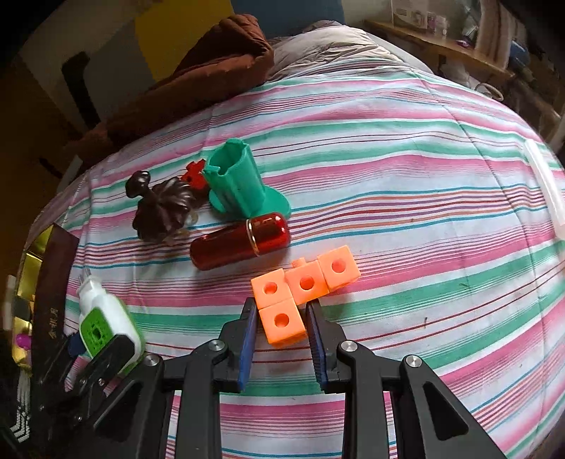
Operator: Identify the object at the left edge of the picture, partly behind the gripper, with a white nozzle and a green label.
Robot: a small white bottle
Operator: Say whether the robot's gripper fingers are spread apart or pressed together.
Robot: spread apart
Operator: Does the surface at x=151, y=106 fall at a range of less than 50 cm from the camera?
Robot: yes
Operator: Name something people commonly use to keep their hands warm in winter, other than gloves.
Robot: mittens
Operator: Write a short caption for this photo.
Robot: A black robot gripper reaches over a striped bedspread scattered with small colourful objects.
